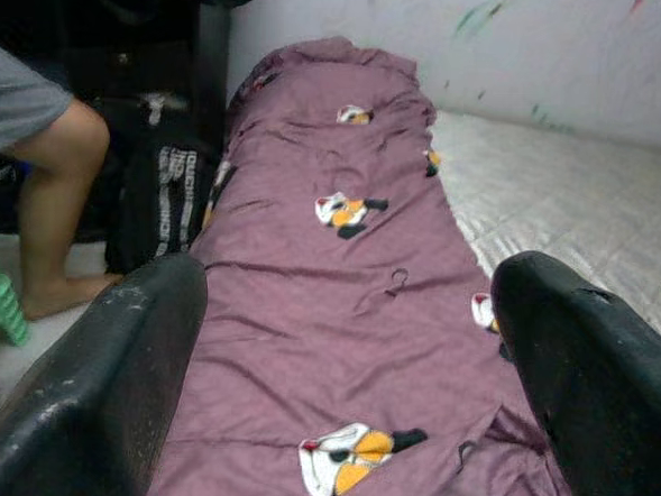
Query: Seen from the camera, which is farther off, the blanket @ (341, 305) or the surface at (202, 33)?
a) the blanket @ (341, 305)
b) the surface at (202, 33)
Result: b) the surface at (202, 33)
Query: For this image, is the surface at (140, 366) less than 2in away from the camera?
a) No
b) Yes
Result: a) No
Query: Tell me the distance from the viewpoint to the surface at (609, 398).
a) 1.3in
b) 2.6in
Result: b) 2.6in
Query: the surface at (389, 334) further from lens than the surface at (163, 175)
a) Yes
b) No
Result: b) No
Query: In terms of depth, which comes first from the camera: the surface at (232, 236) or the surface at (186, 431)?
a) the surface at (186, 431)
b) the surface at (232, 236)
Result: a) the surface at (186, 431)
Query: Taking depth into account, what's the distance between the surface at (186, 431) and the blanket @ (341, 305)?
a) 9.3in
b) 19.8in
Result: a) 9.3in
